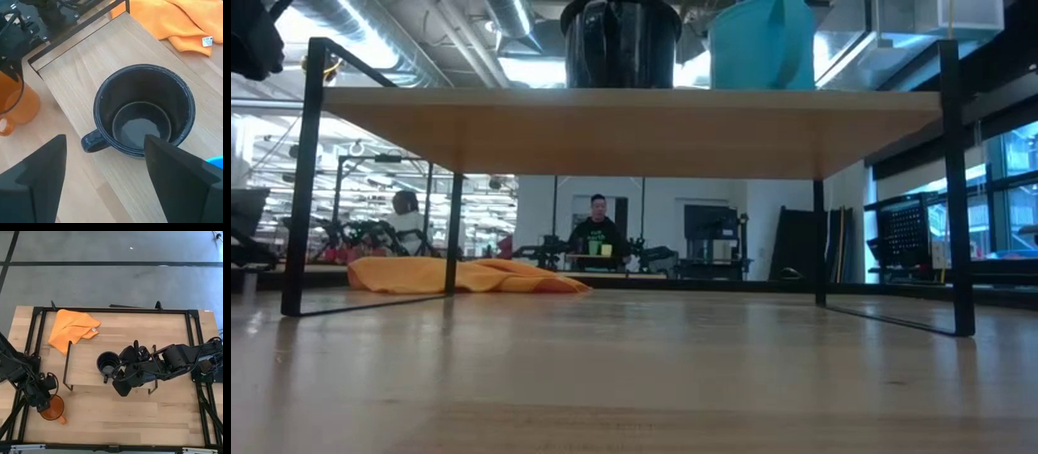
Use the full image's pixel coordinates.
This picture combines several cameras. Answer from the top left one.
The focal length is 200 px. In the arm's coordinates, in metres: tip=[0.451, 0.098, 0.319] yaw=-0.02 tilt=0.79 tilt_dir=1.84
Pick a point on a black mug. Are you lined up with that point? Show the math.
Black mug: at (146, 118)
Going straight down, the gripper lands at: (134, 174)
Gap right in the image ≈ 0.023 m
Gap up in the image ≈ 0.073 m
Image right, in the arm's axes = (cos(yaw), sin(yaw)) = (cos(-0.02), sin(-0.02)) = (1.000, -0.020)
Image up, in the arm's axes = (-sin(yaw), cos(yaw)) = (0.020, 1.000)
Move = gap right · image right + gap up · image up = 0.023 · (1.000, -0.020) + 0.073 · (0.020, 1.000) = (0.024, 0.073) m
New position = tip + move = (0.451, 0.098) + (0.024, 0.073) = (0.475, 0.171) m
Length of the move = √(0.024² + 0.073²) = 0.077 m
Lined up (within 0.02 m)? 0.077 ≥ 0.02, so no
